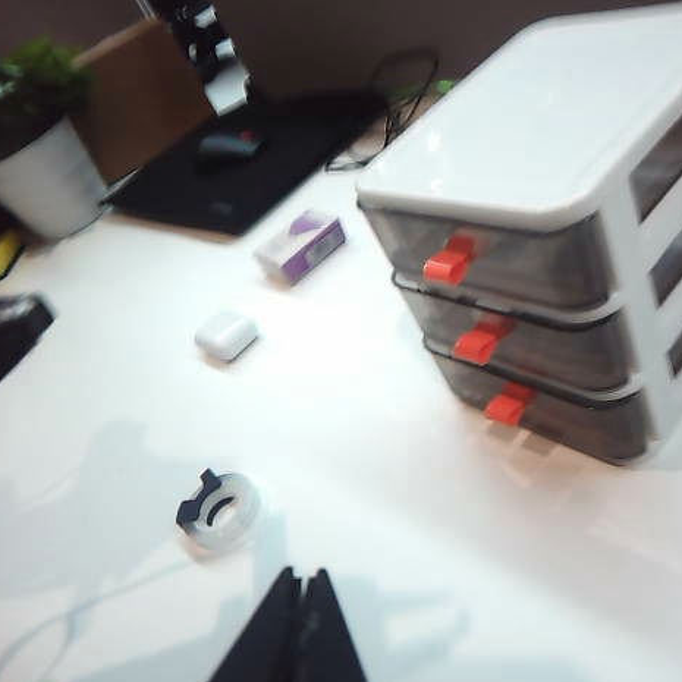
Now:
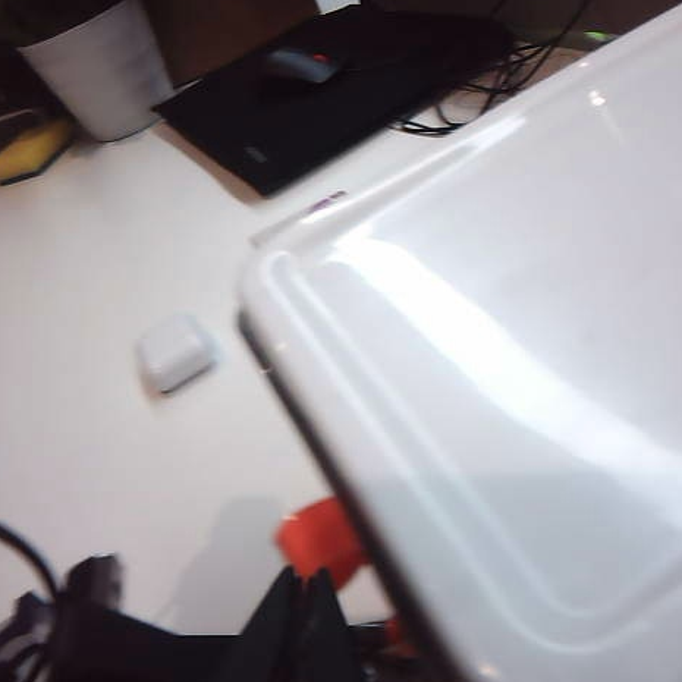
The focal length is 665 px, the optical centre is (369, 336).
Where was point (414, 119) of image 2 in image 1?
[334, 161]
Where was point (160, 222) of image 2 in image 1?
[154, 275]
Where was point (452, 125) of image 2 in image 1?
[364, 158]
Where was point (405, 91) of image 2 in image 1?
[322, 143]
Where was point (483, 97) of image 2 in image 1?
[382, 136]
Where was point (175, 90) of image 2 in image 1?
[110, 188]
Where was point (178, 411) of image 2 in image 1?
[244, 368]
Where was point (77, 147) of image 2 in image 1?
[30, 250]
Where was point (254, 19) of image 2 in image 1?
[165, 122]
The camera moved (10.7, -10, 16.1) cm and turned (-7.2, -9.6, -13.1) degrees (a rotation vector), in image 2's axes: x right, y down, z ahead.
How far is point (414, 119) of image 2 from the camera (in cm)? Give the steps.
Match in image 1: (334, 161)
Lens distortion: small
Corrected for the turn = (334, 161) rotated by (7.2, 9.6, 13.1) degrees = (499, 76)
Disparity in x = 499 - 414 = 85 px
Pixels from centre = 499 - 369 = 130 px
Depth = (focal length × move right - pixels from centre × move ahead) / disparity = (665 × 10.7 - 130 × 16.1) / 85 = (7115.5 - 2093) / 85 = 5022.5 / 85 = 59.1 cm
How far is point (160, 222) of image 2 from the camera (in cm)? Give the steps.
Match in image 1: (154, 275)
Lens distortion: small
Corrected for the turn = (154, 275) rotated by (7.2, 9.6, 13.1) degrees = (296, 159)
Disparity in x = 296 - 160 = 136 px
Pixels from centre = 296 - 369 = -73 px
Depth = (focal length × move right - pixels from centre × move ahead) / disparity = (665 × 10.7 - (-73) × 16.1) / 136 = (7115.5 - (-1175.3)) / 136 = 8290.8 / 136 = 61.0 cm
